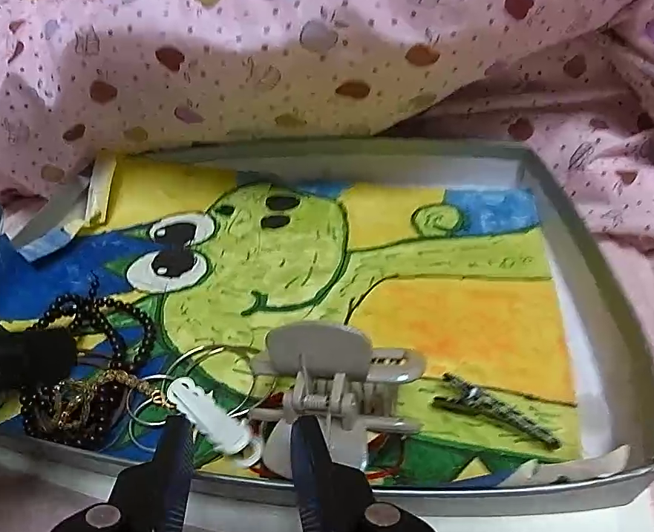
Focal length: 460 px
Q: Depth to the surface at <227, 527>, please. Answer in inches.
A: ~5.6 in.
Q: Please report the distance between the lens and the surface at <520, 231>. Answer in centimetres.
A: ~28.0 cm.
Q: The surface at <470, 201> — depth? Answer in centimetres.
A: ~30.6 cm.
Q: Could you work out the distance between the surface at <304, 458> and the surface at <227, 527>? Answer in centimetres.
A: ~6.7 cm.
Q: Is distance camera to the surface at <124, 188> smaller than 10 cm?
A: Nope.
